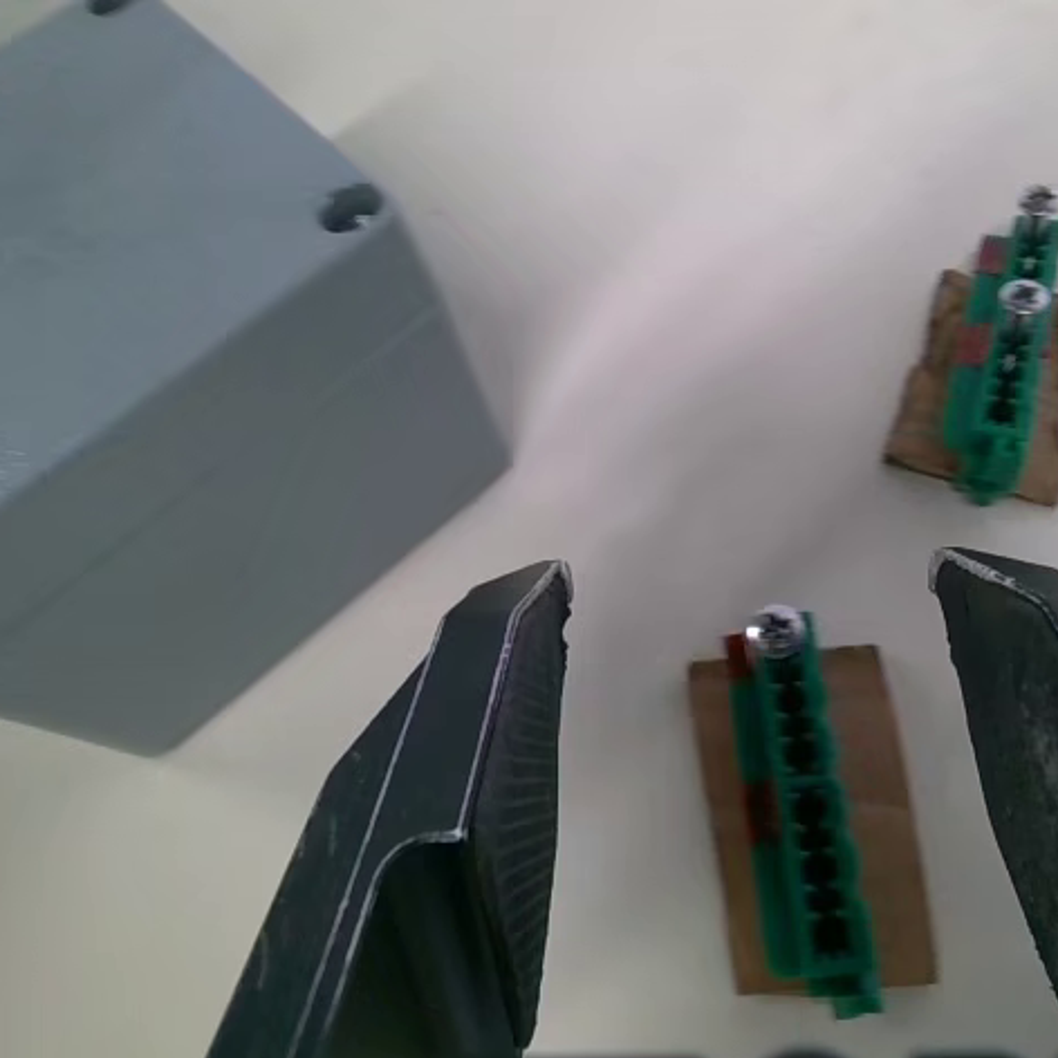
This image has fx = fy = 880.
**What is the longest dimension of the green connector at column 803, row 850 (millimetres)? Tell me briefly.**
Probably 40 mm.

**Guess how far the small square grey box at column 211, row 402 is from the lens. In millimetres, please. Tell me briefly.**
Somewhere near 94 mm.

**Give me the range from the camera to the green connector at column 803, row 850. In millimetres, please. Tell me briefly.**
103 mm or so.

